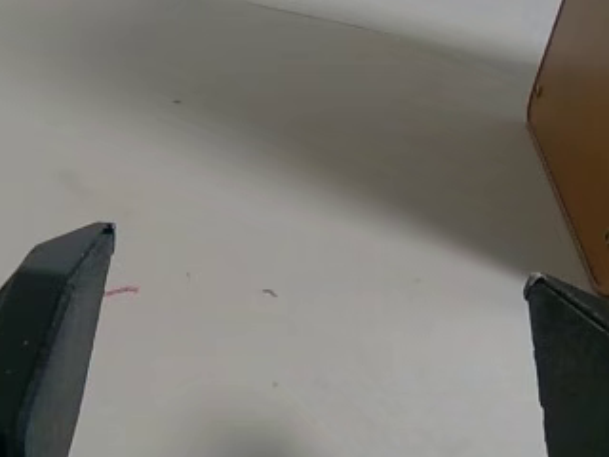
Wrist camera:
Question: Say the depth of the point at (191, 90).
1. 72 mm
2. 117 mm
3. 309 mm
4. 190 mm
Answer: 3. 309 mm

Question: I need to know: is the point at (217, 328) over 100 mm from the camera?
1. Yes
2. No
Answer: 1. Yes

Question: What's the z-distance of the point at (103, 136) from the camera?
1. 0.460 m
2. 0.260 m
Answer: 2. 0.260 m

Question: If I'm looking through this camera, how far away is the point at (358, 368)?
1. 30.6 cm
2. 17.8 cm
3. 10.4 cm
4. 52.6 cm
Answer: 2. 17.8 cm

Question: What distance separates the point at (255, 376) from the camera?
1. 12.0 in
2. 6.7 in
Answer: 2. 6.7 in

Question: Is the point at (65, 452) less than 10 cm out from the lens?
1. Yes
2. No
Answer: 1. Yes

